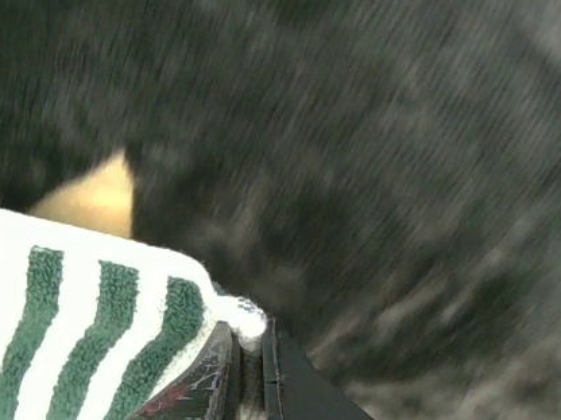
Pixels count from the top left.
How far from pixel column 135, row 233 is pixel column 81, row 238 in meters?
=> The distance is about 0.040m.
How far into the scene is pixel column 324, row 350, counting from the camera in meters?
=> Estimated at 0.212m.
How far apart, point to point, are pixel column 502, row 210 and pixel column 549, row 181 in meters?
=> They're about 0.016m apart.
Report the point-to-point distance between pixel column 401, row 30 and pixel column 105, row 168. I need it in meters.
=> Close to 0.087m.
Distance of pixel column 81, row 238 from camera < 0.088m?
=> no
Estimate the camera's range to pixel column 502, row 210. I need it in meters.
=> About 0.168m from the camera.
